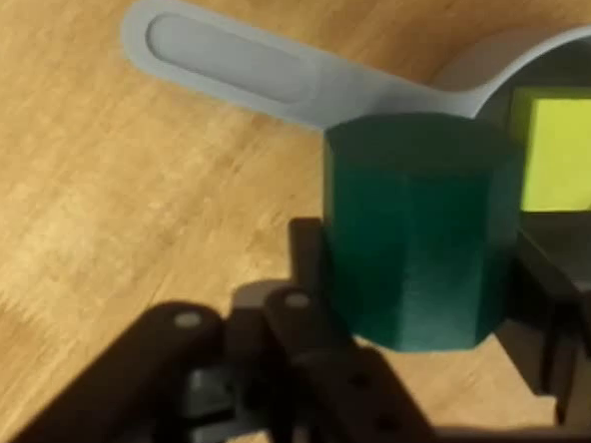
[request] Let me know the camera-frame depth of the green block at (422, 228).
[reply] Along the camera's viewing axis, the green block at (422, 228) is 14.0 cm out.
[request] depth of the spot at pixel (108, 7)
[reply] The spot at pixel (108, 7) lies at roughly 21.8 cm from the camera.
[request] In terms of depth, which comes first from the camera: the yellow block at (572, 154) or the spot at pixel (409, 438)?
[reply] Of the yellow block at (572, 154) and the spot at pixel (409, 438), the camera is closer to the spot at pixel (409, 438).
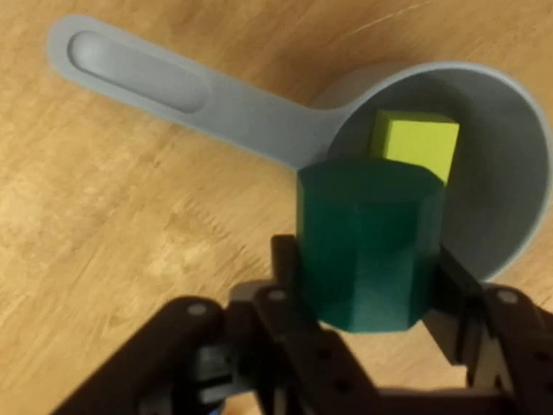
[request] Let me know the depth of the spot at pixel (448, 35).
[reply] Along the camera's viewing axis, the spot at pixel (448, 35) is 22.3 cm out.
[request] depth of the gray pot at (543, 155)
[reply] The gray pot at (543, 155) lies at roughly 18.3 cm from the camera.
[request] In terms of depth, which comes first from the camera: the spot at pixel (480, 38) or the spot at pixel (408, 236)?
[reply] Of the spot at pixel (480, 38) and the spot at pixel (408, 236), the camera is closer to the spot at pixel (408, 236).
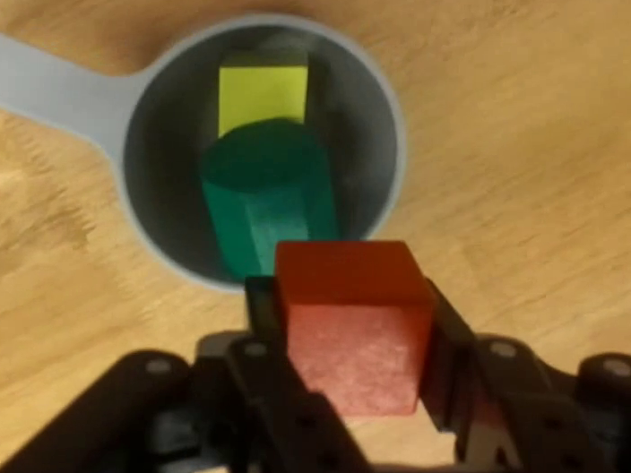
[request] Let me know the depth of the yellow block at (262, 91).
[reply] Along the camera's viewing axis, the yellow block at (262, 91) is 20.4 cm out.
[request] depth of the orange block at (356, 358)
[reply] The orange block at (356, 358) lies at roughly 14.8 cm from the camera.
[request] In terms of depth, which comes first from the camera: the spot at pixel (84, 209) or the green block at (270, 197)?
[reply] Of the spot at pixel (84, 209) and the green block at (270, 197), the camera is closer to the green block at (270, 197).
